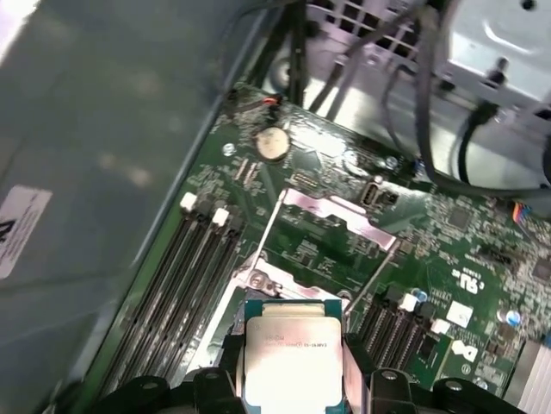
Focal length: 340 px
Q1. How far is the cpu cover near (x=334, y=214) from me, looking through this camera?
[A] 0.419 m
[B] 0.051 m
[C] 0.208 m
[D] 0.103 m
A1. C

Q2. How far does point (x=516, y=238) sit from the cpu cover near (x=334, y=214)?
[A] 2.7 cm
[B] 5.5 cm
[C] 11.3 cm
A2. C

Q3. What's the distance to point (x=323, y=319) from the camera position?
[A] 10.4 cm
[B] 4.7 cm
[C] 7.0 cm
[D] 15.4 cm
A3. D

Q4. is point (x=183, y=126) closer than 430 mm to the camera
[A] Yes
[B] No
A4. A

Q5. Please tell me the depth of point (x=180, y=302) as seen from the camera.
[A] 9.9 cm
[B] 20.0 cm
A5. B

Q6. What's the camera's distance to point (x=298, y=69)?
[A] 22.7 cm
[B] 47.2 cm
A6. A

